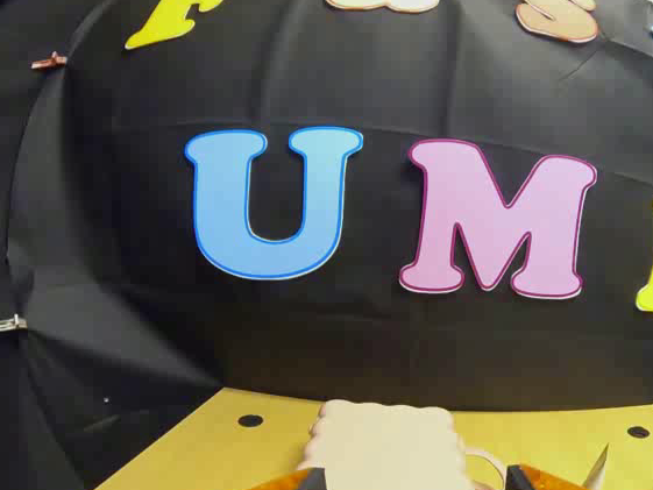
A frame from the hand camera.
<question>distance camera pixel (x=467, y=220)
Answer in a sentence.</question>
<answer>The z-distance from the camera to pixel (x=467, y=220) is 24.8in.</answer>
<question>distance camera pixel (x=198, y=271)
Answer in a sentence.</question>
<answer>The z-distance from the camera to pixel (x=198, y=271) is 29.7in.</answer>
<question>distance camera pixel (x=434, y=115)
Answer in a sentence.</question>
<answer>The z-distance from the camera to pixel (x=434, y=115) is 24.9in.</answer>
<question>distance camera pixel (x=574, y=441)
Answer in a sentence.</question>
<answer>The z-distance from the camera to pixel (x=574, y=441) is 21.0in.</answer>
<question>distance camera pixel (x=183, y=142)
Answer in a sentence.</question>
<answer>The z-distance from the camera to pixel (x=183, y=142) is 28.6in.</answer>
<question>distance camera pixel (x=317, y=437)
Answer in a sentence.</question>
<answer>The z-distance from the camera to pixel (x=317, y=437) is 17.2in.</answer>
